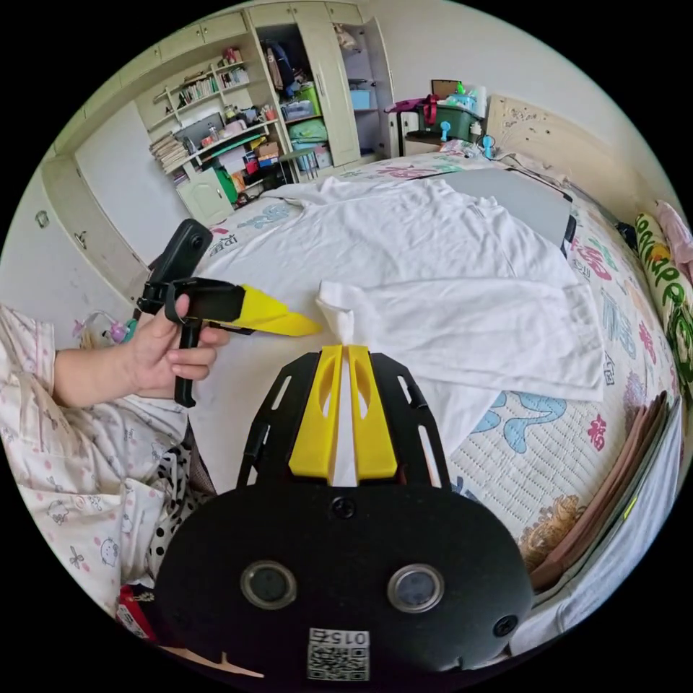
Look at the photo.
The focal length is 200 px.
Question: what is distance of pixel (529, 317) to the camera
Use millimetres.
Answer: Somewhere near 260 mm.

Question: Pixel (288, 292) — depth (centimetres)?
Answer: Close to 35.7 cm.

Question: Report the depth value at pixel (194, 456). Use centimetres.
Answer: It's about 46.4 cm away.

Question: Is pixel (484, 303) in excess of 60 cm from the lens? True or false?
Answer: False.

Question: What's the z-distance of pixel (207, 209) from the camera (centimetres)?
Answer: 191.8 cm or so.

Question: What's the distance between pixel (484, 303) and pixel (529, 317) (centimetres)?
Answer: I get 9.1 cm.

